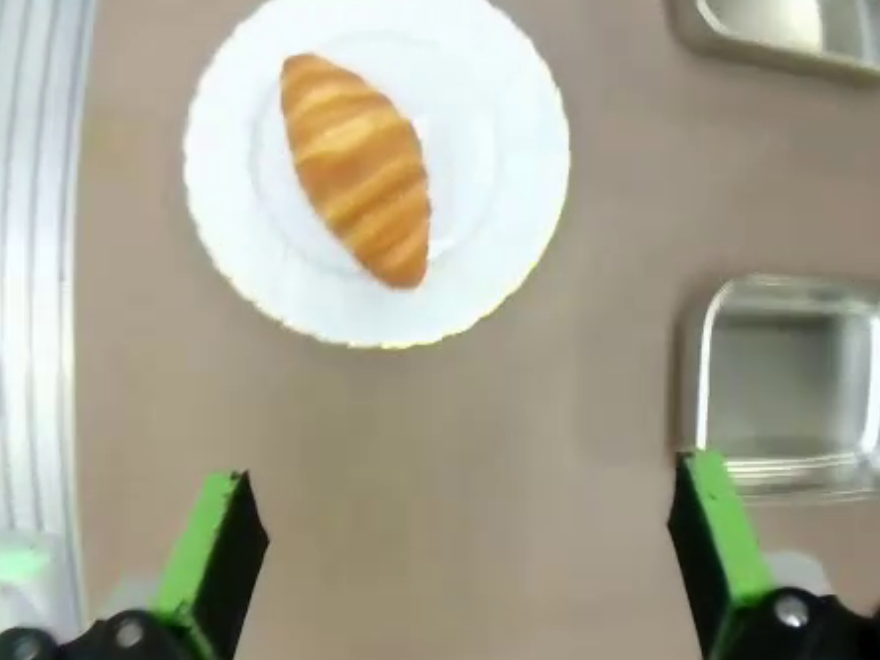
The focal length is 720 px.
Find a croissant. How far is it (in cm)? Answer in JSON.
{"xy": [357, 167], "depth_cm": 36.2}
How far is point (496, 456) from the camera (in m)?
0.415
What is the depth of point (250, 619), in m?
0.408
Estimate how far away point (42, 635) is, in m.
0.085
